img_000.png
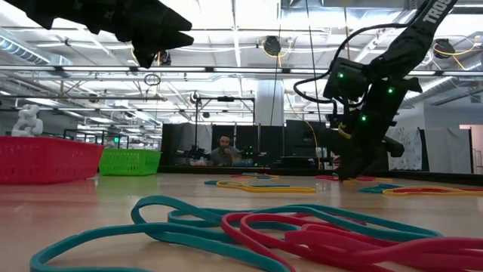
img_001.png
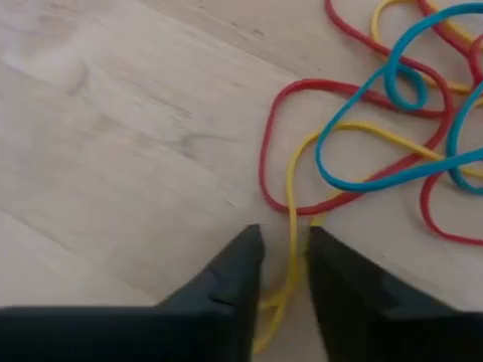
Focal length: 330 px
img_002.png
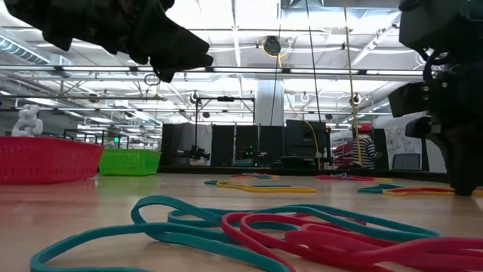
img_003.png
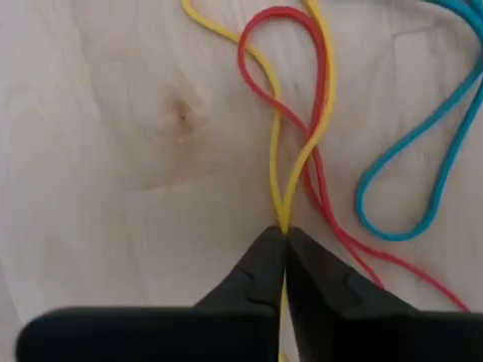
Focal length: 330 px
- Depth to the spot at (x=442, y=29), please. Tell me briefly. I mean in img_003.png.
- 9.6 centimeters, roughly.
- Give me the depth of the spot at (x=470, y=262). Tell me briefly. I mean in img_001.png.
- 10.4 centimeters or so.
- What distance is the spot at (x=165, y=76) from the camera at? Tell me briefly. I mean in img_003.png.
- That's 10.2 centimeters.
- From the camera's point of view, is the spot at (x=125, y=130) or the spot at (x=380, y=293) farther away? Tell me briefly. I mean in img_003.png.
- The spot at (x=125, y=130), I'd say.
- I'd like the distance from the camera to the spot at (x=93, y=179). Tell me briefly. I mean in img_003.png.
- It's roughly 10.7 centimeters from the lens.
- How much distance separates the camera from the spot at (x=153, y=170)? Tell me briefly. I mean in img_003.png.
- Its depth is about 10.6 centimeters.
